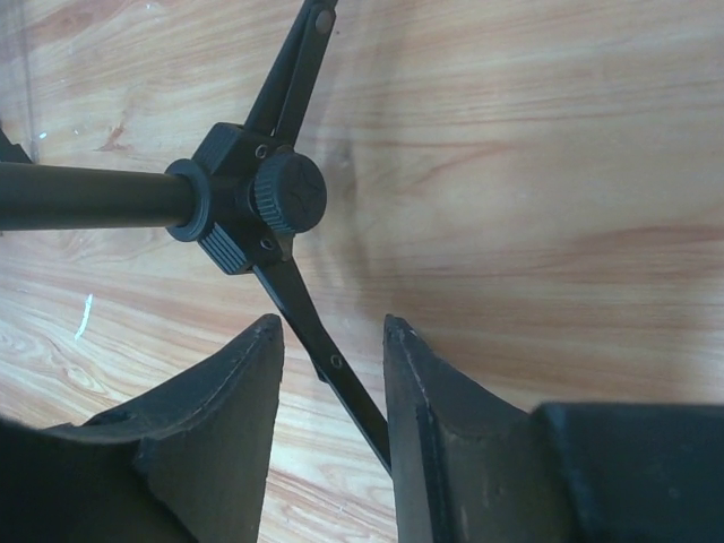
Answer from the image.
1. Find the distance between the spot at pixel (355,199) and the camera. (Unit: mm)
157 mm.
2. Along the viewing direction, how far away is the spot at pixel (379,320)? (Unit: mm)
156 mm.
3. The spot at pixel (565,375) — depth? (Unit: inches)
5.0 in.
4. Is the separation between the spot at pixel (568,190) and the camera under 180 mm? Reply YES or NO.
YES.
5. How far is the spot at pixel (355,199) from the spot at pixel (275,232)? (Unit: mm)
35 mm.
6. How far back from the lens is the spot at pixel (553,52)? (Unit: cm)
12.0 cm.
